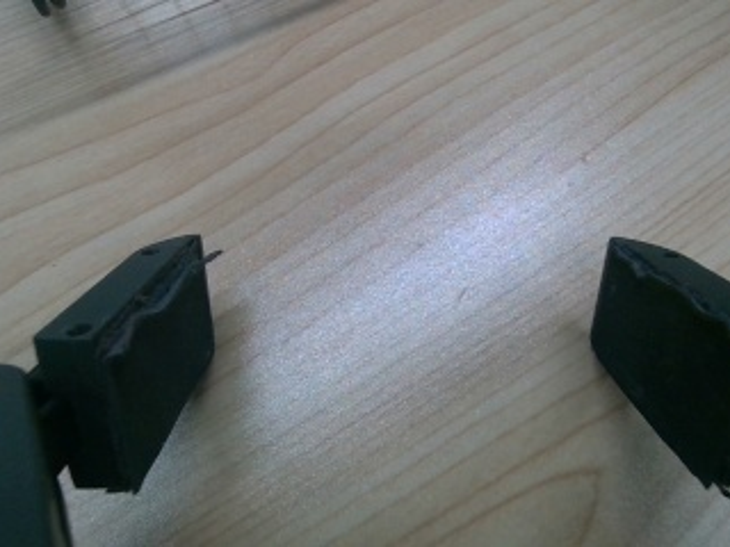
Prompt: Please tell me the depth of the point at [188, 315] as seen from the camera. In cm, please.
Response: approx. 8.2 centimeters

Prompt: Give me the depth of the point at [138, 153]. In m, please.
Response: approx. 0.122 meters

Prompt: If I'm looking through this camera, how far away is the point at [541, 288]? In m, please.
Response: approx. 0.107 meters

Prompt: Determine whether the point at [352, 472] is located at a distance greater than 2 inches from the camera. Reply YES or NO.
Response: YES

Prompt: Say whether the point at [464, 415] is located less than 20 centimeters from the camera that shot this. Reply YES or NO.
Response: YES

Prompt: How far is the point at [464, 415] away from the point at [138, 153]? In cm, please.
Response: approx. 9.8 centimeters

